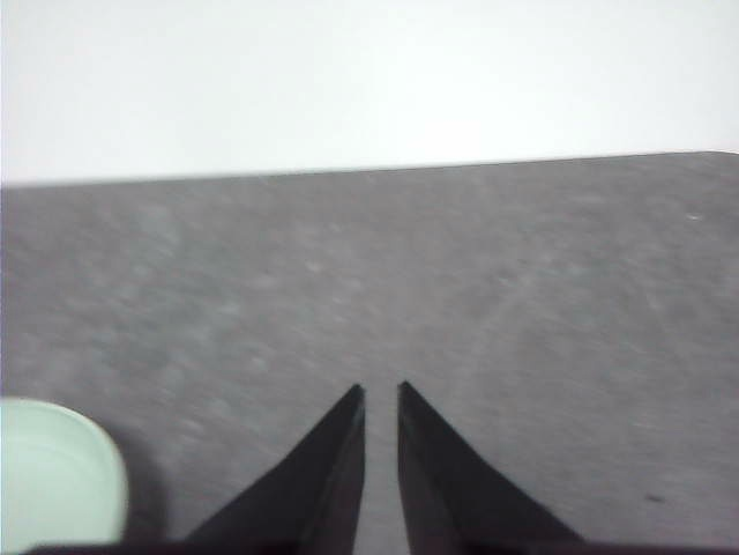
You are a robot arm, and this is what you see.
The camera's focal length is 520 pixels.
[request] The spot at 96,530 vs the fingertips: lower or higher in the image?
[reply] Lower
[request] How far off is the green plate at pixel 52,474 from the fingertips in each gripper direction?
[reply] Left: 0.171 m, down: 0.123 m, forward: 0.112 m
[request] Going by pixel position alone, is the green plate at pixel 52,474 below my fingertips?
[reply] Yes
